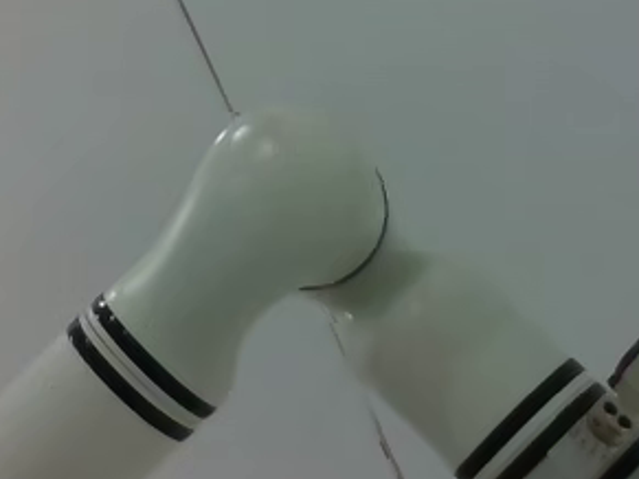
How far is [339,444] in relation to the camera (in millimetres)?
809

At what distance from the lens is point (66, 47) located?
0.839 metres

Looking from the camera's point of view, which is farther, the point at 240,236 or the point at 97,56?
the point at 97,56

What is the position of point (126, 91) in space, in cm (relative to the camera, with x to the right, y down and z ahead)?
(-12.0, -9.3, 83.6)

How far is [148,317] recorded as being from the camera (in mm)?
494

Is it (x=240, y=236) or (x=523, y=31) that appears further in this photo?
(x=523, y=31)

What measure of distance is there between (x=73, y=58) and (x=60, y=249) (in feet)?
0.395

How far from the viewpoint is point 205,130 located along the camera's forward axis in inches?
32.80

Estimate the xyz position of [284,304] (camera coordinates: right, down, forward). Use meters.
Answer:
(-0.022, 0.040, 0.819)

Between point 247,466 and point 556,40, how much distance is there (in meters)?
0.330

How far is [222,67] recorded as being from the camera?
838mm

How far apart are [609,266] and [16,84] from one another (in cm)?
38.6

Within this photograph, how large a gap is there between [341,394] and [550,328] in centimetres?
13.5

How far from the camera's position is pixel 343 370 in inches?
32.08

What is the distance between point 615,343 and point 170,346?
1.321 feet

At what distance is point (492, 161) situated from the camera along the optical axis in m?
0.832

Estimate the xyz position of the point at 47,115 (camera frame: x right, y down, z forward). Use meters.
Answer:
(-0.168, -0.077, 0.834)

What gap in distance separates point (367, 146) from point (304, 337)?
126 millimetres

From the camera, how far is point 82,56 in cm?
83.8

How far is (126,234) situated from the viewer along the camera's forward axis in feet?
2.704
